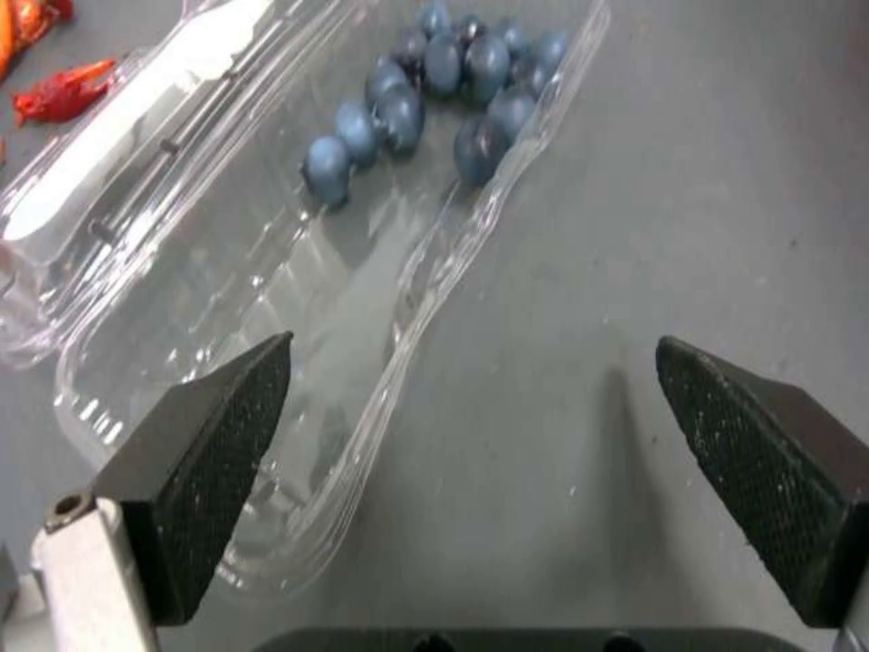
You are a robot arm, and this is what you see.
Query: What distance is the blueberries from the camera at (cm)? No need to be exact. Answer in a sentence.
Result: The distance between the lens and the blueberries is 19 cm.
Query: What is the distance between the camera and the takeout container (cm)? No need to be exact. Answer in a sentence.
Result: The takeout container lies at roughly 17 cm from the camera.
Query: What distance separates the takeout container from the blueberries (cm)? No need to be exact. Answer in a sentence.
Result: The blueberries lies at a distance from the takeout container of about 9 cm.
